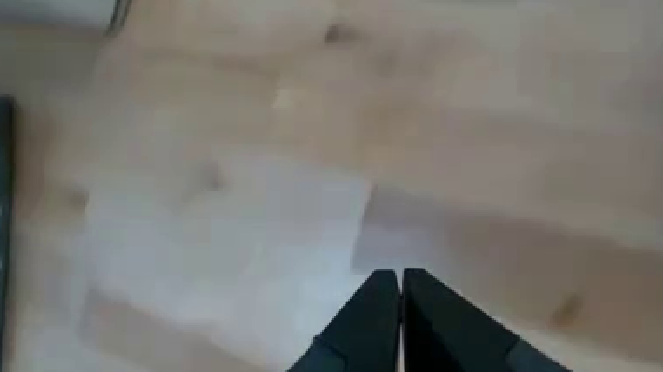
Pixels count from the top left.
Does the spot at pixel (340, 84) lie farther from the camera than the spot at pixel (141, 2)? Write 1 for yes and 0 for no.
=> 0
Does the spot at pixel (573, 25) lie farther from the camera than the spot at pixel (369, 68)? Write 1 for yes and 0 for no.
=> 0
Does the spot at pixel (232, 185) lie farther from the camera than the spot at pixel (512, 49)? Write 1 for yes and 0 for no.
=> 1
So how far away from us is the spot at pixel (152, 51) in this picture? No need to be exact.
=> Approximately 347 mm
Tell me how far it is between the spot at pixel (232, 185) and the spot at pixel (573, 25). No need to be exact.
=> Approximately 184 mm
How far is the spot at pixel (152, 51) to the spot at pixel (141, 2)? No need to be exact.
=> Approximately 36 mm
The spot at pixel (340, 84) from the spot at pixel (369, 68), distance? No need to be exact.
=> Approximately 17 mm
